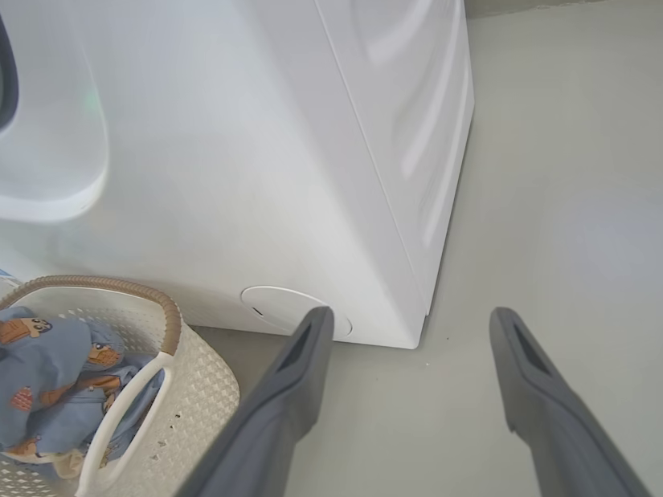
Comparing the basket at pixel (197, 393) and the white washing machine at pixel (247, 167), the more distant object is the basket.
